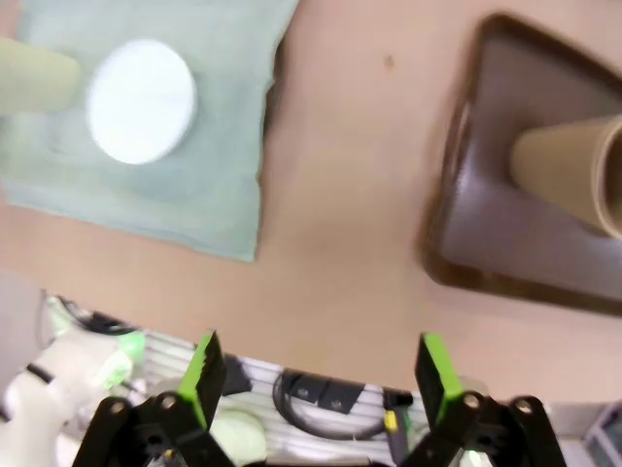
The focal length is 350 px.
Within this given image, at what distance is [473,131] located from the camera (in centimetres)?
31.2

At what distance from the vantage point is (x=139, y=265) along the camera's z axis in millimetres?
386

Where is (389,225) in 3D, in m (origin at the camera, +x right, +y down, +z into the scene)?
(0.077, -0.016, 0.350)

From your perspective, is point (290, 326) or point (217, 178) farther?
point (290, 326)

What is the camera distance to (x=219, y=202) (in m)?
0.33

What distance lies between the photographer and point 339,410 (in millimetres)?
578

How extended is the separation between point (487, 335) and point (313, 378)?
0.30 metres

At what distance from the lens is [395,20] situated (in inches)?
11.50

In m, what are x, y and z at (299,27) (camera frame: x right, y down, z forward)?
(-0.012, -0.208, 0.302)

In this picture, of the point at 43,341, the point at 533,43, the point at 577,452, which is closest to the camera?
the point at 533,43

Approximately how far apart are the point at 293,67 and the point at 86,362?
559 mm

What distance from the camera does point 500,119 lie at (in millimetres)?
306

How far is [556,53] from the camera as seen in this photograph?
27.3 cm

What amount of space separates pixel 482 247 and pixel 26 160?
22.34 inches

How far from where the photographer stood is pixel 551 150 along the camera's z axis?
22.9cm

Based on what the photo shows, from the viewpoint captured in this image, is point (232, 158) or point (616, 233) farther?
point (232, 158)

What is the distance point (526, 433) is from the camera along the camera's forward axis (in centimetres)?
7.7

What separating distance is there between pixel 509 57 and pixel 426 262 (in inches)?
9.09

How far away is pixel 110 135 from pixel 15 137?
223 mm

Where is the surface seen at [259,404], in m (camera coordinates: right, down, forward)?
(-0.099, 0.303, 0.602)

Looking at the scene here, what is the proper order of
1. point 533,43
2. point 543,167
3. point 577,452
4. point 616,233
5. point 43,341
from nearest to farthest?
point 616,233
point 543,167
point 533,43
point 43,341
point 577,452

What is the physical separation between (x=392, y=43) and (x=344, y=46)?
47 mm

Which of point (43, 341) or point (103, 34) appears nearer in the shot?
point (103, 34)
